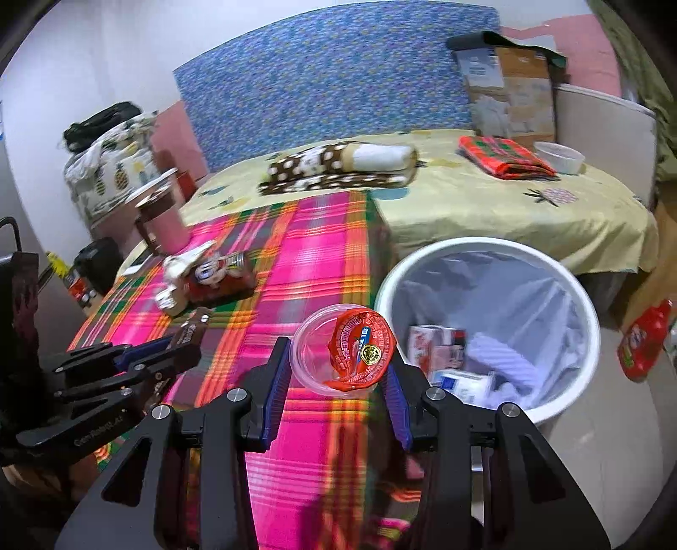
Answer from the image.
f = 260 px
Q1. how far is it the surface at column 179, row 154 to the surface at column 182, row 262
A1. around 1585 mm

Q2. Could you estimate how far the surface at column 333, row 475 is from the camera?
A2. around 142 mm

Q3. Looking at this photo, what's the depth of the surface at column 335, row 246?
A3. around 361 mm

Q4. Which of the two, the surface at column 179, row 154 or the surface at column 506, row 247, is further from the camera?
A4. the surface at column 179, row 154

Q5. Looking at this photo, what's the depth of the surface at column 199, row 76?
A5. around 1057 mm

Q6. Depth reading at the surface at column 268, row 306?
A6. around 291 mm

